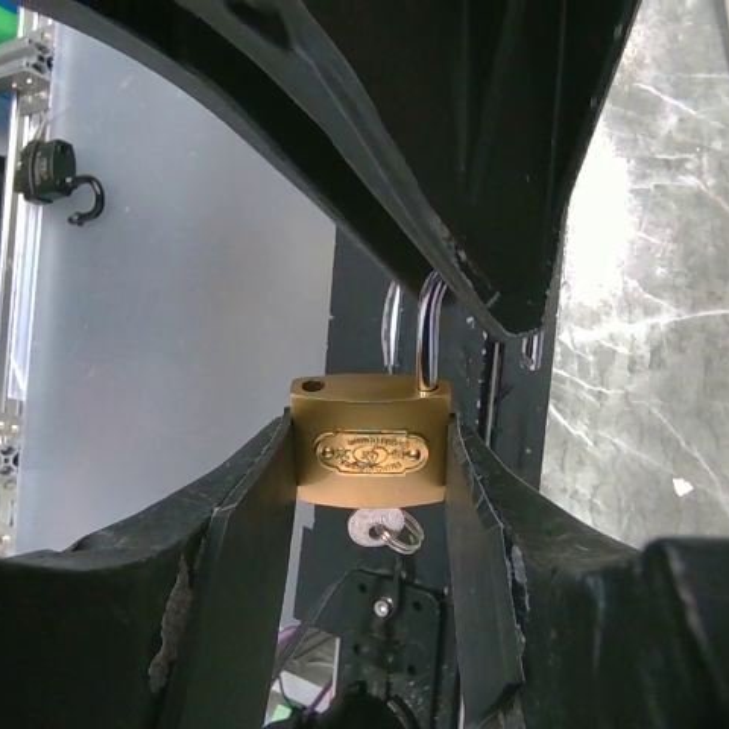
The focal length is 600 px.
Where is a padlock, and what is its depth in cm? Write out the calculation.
Position in the image: (369, 432)
Edges: (290, 398), (450, 389)
Apparent span = √((450 − 290)² + (398 − 389)²) = 160 px
Physical span ≈ 3.6 cm
Depth = focal length × physical span / apparent span = 600 × 3.6 / 160 = 13.5 cm
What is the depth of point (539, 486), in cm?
33.8
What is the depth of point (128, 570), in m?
0.055
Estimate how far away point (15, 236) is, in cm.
62.7
